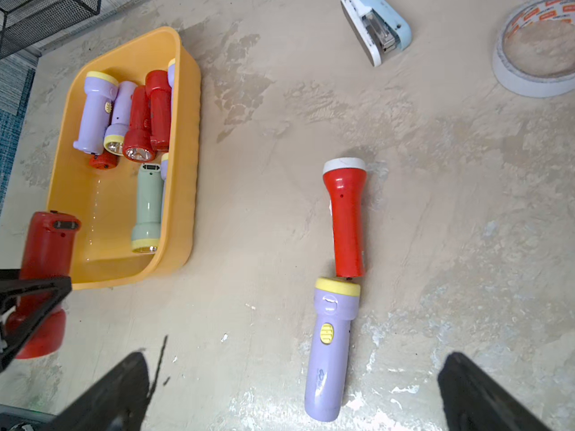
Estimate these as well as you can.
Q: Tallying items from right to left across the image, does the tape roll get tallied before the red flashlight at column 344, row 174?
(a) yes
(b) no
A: a
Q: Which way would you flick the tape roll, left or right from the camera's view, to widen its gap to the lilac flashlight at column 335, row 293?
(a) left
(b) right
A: b
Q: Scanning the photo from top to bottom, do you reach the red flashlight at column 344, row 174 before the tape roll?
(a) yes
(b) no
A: b
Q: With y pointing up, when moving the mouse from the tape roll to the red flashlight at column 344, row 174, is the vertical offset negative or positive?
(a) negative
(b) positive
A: a
